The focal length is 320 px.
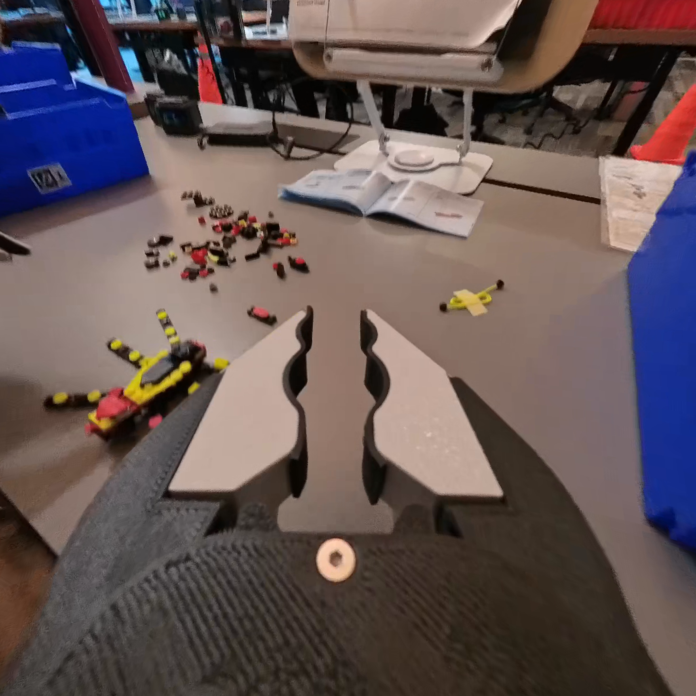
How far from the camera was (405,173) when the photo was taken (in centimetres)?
49.0

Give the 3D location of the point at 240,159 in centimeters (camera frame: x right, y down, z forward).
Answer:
(-18.8, -33.2, 54.5)

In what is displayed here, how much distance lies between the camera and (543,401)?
0.755 ft

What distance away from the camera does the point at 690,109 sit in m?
2.077

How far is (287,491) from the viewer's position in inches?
2.93

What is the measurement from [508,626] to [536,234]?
421 millimetres

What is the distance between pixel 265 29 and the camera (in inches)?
70.97

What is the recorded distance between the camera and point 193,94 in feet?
2.047

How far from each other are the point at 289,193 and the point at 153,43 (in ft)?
8.767

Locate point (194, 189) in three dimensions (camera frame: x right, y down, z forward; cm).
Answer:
(-23.2, -23.9, 46.7)

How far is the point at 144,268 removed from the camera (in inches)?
13.26

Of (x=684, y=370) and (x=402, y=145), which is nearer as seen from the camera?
(x=684, y=370)

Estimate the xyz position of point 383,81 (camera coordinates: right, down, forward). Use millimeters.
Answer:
(43, -329, 387)

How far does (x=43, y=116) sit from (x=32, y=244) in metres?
0.166

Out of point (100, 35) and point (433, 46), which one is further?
point (100, 35)

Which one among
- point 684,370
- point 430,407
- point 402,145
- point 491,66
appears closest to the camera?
point 430,407

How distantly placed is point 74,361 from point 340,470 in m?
0.235

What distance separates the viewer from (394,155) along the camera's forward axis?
0.523 metres

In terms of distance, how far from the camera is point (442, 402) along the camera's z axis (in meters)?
0.086

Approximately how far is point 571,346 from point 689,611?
6.51 inches

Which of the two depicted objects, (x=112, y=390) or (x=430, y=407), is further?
(x=112, y=390)

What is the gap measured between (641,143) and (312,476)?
378.4 cm

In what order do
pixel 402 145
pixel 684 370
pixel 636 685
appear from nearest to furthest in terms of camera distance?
1. pixel 636 685
2. pixel 684 370
3. pixel 402 145
